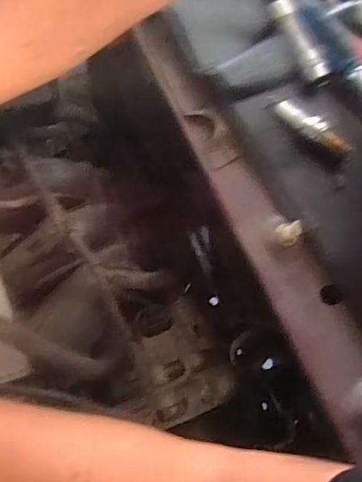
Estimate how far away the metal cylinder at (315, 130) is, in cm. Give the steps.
Edges: (272, 103), (350, 150)
Actual size ≈ 7.3 cm
Size in the image = sqrt((350 - 272)^2 + (150 - 103)^2) = 91 px
Focal length ≈ 480 px
Distance = focal length * actual size / size in the image = 480 * 7.3 / 91 = 38.5 cm
